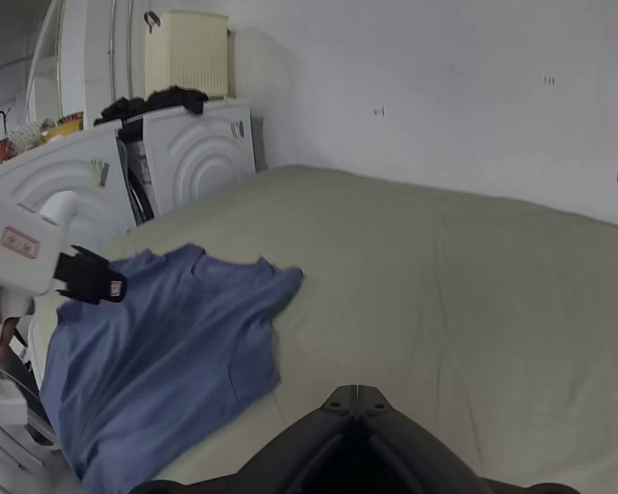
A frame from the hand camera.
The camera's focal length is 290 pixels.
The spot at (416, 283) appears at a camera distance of 43.2 cm.
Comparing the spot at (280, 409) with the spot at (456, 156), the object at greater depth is the spot at (456, 156).
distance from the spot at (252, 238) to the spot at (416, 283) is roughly 37.1 cm
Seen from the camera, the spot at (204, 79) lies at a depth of 120.0 cm.
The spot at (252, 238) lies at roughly 63.7 cm from the camera.
